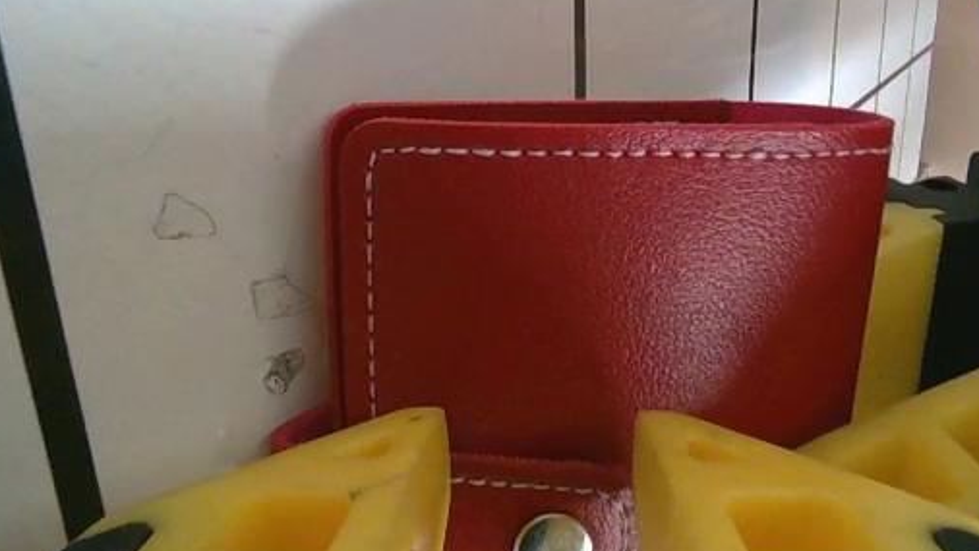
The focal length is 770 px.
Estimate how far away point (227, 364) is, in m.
0.09
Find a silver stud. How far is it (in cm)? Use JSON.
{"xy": [554, 548], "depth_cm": 9.4}
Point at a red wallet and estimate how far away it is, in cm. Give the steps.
Location: (554, 269)
Endpoints: (330, 348), (854, 377)
Apparent size = √((854 - 330)² + (377 - 348)²) = 525 px
Physical size ≈ 6.8 cm
Distance from the camera = focal length · physical size / apparent size = 770 · 6.8 / 525 = 10.0 cm
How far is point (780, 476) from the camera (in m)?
0.07
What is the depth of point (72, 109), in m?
0.07
